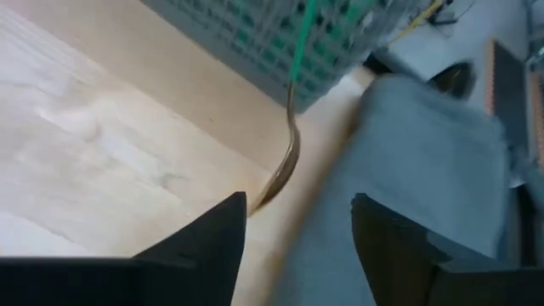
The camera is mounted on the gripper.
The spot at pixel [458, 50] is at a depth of 204 centimeters.
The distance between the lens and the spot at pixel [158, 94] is 19 centimeters.
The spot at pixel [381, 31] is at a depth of 15 centimeters.
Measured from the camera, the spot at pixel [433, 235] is 7 centimeters away.
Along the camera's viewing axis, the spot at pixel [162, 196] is 17 centimeters out.
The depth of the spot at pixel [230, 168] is 19 centimeters.
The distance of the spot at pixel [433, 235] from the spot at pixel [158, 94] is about 18 centimeters.
